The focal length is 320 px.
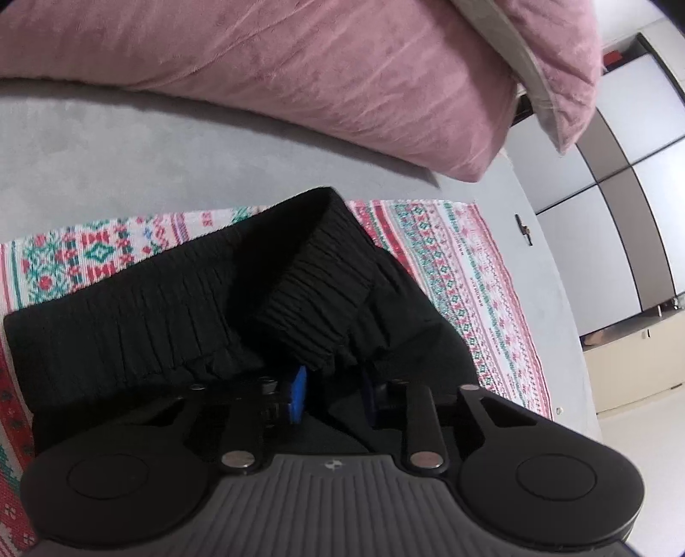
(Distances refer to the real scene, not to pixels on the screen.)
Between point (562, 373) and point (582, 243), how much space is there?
133.3 cm

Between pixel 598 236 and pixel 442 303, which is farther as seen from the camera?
pixel 598 236

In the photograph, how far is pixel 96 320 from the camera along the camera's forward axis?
102 mm

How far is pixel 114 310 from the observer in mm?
108

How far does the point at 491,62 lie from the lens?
211 mm

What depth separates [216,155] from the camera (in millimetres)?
188

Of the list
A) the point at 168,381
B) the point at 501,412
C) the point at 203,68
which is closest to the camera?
the point at 501,412

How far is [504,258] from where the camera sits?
0.523 metres

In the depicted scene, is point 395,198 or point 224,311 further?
point 395,198

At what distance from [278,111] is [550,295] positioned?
2.885 ft

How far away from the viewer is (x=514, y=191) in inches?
35.52

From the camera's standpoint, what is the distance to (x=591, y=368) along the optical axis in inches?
67.26

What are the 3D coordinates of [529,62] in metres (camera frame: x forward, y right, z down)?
(0.182, 0.171, -0.203)

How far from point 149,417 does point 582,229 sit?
2092mm

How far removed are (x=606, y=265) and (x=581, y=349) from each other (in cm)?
82.3

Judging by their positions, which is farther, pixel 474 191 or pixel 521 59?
pixel 474 191

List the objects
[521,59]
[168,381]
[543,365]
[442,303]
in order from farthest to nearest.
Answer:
[543,365], [442,303], [521,59], [168,381]

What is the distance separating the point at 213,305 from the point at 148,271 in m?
0.035

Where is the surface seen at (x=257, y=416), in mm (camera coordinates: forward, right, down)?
(77, -21, 33)

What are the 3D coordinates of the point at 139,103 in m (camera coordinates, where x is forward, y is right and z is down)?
(0.155, -0.134, -0.129)

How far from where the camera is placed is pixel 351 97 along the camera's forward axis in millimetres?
199

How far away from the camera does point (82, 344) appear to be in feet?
0.310

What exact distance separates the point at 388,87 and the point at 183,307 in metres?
0.208
